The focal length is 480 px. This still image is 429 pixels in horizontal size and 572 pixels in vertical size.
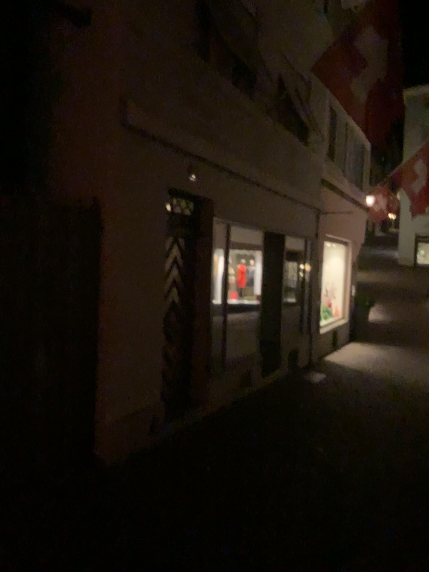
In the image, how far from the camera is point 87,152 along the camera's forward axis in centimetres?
400

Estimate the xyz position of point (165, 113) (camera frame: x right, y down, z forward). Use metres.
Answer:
(-0.45, -1.53, 4.45)

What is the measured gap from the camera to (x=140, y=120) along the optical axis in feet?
13.5

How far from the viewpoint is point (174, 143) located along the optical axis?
15.0 ft

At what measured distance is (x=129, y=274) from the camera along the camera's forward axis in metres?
4.13

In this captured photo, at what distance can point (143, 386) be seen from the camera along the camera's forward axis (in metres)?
4.45

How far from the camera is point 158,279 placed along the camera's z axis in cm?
460

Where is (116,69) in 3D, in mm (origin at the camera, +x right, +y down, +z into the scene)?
(-784, -1693, 3869)

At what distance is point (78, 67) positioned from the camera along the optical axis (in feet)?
13.2

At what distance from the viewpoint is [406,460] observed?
4555 mm

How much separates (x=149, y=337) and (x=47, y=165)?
178 centimetres

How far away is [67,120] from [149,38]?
106 centimetres

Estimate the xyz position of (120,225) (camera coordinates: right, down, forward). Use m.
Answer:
(-0.77, -0.45, 3.97)

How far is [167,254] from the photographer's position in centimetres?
473
